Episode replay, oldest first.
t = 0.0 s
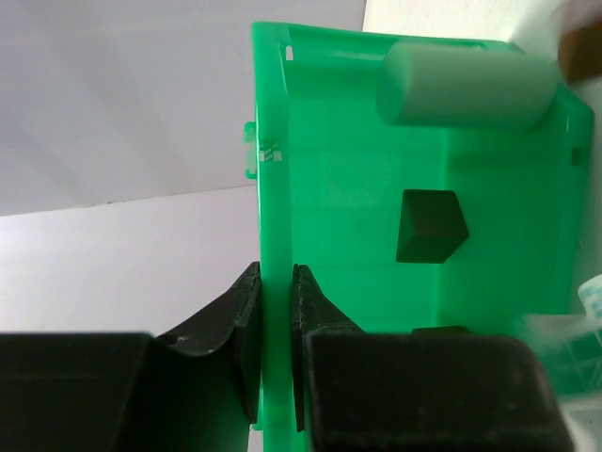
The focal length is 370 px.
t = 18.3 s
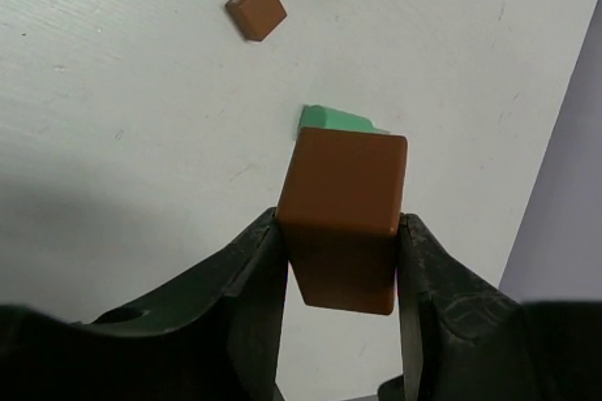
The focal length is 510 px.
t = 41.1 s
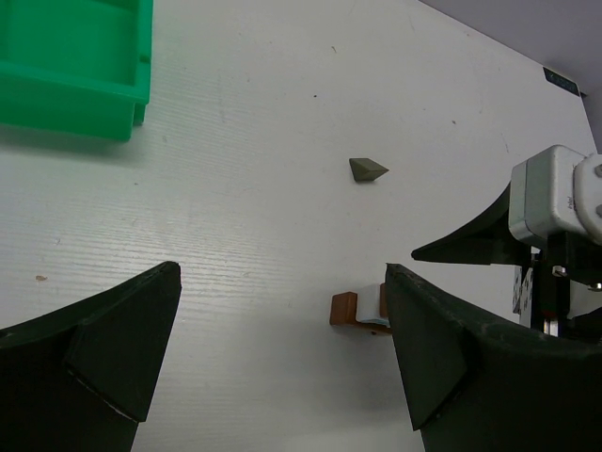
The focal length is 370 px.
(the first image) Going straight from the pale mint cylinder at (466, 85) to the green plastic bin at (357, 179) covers 3 inches.
